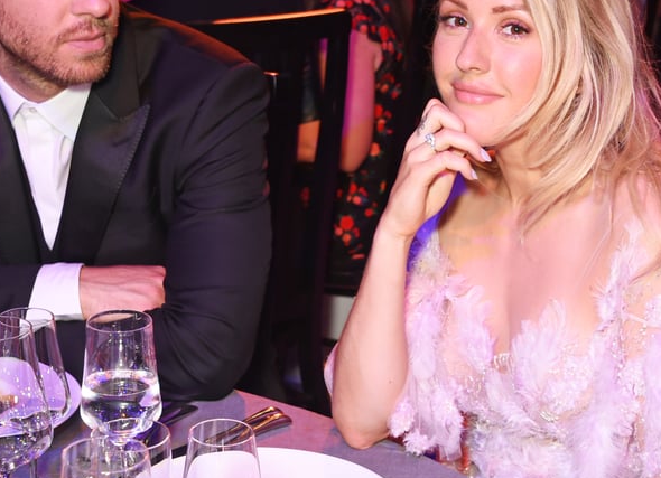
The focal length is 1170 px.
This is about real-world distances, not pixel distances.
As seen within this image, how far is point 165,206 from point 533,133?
683 mm

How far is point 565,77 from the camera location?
5.42 feet

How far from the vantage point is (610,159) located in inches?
67.0

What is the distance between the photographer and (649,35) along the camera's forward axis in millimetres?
5265

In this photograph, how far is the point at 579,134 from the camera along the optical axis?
5.51 feet

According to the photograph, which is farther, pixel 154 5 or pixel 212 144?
pixel 154 5

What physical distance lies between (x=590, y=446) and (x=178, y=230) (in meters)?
0.74

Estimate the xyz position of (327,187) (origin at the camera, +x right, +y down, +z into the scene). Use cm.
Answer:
(-1, -11, 259)

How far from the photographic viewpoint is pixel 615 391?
1637 mm

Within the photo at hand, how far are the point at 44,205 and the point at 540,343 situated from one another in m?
0.92

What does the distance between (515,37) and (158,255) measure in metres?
0.77

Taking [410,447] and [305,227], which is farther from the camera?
[305,227]

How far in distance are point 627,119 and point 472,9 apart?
27 cm

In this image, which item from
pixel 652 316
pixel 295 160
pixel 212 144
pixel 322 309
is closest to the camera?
pixel 652 316

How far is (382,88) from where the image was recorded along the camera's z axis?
3.29 metres

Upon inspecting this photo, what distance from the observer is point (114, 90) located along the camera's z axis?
200 centimetres

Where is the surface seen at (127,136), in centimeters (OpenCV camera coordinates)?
(-35, -18, 198)

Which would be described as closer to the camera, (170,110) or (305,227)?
(170,110)

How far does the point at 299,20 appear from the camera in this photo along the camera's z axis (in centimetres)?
238

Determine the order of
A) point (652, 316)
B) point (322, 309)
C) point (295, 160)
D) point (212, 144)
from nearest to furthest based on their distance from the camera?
point (652, 316) → point (212, 144) → point (295, 160) → point (322, 309)

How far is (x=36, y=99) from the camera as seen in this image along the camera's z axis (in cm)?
205

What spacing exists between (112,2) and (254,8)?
1481 mm

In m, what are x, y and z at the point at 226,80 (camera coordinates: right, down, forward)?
(-0.18, -0.27, 2.01)
